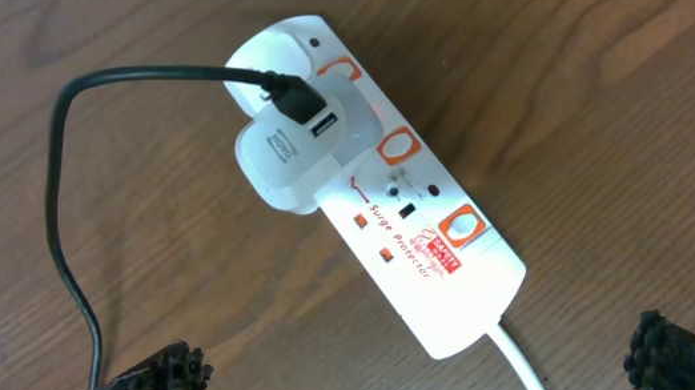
The along-axis distance from the fingertips to the socket at pixel (x=416, y=238) works out to five inches.
Counting only the direction the gripper points, the white adapter at pixel (x=290, y=152) is ahead of the jaw tips by five inches.
In the plane perpendicular to the gripper's axis, the tool must move to align with the white adapter at pixel (x=290, y=152) by two inches to the left and zero inches up.
